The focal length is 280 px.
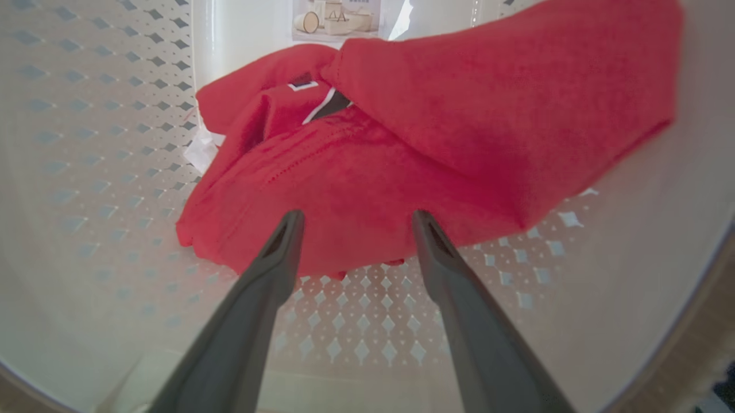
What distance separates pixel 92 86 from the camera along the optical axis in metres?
0.13

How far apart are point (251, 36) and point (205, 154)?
0.09 meters

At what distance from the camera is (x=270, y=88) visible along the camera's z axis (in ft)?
0.56

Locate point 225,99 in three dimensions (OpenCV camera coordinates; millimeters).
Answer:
(-90, -62, 176)

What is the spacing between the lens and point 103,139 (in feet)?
0.44

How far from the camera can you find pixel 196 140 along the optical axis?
0.19 m

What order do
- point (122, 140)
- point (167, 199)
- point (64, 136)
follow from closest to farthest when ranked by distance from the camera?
1. point (64, 136)
2. point (122, 140)
3. point (167, 199)

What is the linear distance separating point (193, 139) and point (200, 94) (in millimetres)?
31

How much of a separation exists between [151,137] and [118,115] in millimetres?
21

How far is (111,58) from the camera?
0.13m

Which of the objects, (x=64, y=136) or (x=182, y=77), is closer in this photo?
(x=64, y=136)

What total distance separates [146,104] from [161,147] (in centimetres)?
2.6

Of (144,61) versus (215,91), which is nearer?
(144,61)

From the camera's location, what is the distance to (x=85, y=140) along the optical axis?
0.413 ft

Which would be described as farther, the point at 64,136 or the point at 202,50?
the point at 202,50

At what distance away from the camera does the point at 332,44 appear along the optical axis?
18.4 centimetres

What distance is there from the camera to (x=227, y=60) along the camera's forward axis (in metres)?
0.19

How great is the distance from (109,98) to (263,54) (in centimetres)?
9.3

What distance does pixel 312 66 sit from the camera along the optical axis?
0.17 metres

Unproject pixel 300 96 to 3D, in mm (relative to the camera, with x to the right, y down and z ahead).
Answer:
(-42, -62, 172)

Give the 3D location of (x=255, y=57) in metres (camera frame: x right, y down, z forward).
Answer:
(-0.076, -0.096, 0.189)

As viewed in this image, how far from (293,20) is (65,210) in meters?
0.16

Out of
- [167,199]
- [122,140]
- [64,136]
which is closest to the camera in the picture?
[64,136]
